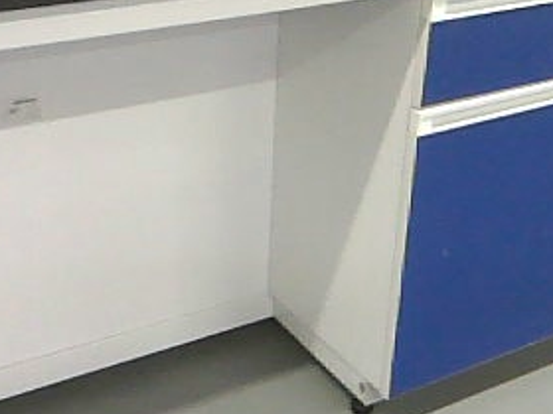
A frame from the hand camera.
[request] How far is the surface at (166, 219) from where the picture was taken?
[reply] 1.53 m
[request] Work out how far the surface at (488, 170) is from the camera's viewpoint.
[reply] 1.34 m
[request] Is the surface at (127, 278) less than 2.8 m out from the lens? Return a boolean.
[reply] true
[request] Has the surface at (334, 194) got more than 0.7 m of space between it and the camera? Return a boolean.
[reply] true
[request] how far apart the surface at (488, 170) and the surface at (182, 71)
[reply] 0.46 m
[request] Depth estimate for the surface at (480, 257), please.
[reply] 1.41 m
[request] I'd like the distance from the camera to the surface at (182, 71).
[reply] 1.44 m
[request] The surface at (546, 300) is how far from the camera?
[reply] 1.53 m
